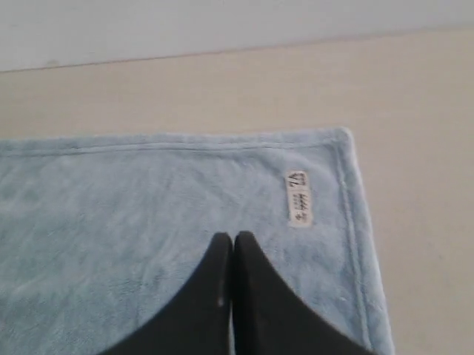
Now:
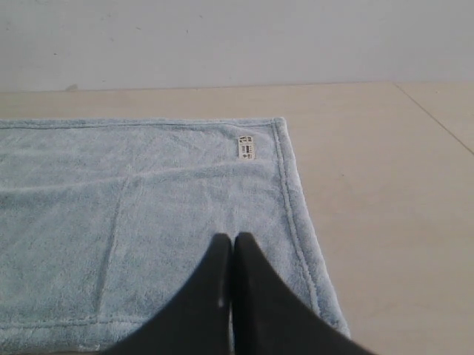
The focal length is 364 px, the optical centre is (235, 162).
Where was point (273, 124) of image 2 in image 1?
[335, 145]
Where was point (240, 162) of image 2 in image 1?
[293, 233]
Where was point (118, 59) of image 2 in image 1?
[109, 29]
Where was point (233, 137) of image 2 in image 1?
[279, 173]
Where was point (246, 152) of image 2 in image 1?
[299, 209]
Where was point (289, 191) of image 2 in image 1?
[364, 297]
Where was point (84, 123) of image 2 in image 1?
[78, 145]
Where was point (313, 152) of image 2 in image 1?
[394, 204]
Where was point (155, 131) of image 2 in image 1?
[174, 159]
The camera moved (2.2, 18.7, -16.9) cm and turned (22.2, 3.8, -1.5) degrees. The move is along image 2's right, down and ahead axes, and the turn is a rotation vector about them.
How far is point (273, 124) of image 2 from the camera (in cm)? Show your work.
Same point in image 1: (335, 145)
Lens distortion: small
Without the rotation = (335, 145) rotated by (-22.2, -3.8, 1.5) degrees = (313, 293)
Shift in y = 293 - 124 = 169 px
Pixels from centre = 293 - 162 = 131 px
Depth = (focal length × move down - pixels from centre × move ahead) / shift = (364 × 18.7 - 131 × (-16.9)) / 169 = (6806.8 - (-2213.9)) / 169 = 9020.7 / 169 = 53.4 cm
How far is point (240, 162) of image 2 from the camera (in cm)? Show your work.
Same point in image 1: (293, 233)
Lens distortion: small
Without the rotation = (293, 233) rotated by (-22.2, -3.8, 1.5) degrees = (272, 401)
Shift in y = 401 - 162 = 239 px
Pixels from centre = 401 - 162 = 239 px
Depth = (focal length × move down - pixels from centre × move ahead) / shift = (364 × 18.7 - 239 × (-16.9)) / 239 = (6806.8 - (-4039.1)) / 239 = 10845.9 / 239 = 45.4 cm
